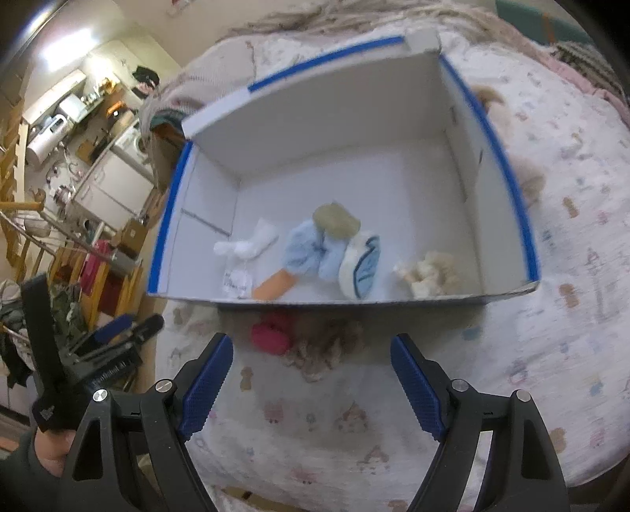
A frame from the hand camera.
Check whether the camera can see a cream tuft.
Yes.

